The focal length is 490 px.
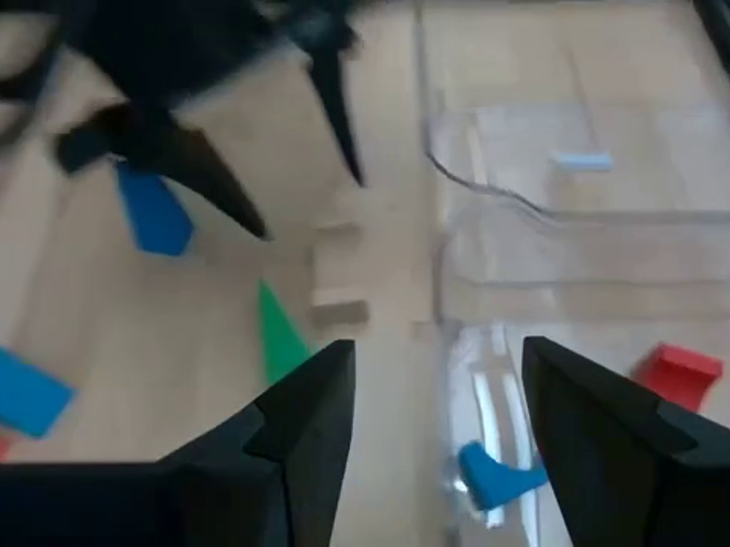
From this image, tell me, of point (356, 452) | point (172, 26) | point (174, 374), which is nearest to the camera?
point (172, 26)

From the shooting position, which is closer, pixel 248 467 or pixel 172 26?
pixel 248 467

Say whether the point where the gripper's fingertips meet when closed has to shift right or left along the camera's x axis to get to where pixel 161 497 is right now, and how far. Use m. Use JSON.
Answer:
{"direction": "left", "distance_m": 0.031}

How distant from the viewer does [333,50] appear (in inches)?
8.93

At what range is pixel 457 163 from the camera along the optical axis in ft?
1.119

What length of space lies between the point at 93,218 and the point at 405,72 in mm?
249

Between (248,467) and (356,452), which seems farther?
(356,452)

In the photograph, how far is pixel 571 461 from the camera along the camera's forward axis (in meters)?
0.080

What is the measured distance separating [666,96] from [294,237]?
0.962 feet

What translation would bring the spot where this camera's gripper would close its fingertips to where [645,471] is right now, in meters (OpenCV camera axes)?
(0.019, 0.006, -0.048)

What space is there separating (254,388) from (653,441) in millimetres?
241

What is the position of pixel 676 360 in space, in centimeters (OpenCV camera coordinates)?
(15.3, 4.3, 23.3)

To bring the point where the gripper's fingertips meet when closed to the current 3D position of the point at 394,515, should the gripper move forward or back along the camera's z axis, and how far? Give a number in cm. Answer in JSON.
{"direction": "forward", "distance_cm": 13.4}

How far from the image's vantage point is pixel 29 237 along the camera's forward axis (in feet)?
1.104

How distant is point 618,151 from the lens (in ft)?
1.101

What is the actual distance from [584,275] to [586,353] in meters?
0.050

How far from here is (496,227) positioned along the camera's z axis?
1.032 feet

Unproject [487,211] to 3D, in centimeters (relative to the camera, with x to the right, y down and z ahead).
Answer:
(8.1, -4.0, 32.1)

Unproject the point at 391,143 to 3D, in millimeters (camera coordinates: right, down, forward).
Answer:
(20, -93, 353)

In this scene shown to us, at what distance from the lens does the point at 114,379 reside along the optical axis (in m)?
0.286

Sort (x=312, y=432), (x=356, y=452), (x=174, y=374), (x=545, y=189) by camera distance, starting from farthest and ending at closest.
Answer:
1. (x=545, y=189)
2. (x=174, y=374)
3. (x=356, y=452)
4. (x=312, y=432)

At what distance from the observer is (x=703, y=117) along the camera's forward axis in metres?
0.343

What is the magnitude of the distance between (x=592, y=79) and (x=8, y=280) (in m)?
0.430

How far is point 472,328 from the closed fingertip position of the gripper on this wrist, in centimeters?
18.3

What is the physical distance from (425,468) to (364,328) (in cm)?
8.4

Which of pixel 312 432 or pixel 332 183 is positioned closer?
pixel 312 432

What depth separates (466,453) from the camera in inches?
8.80
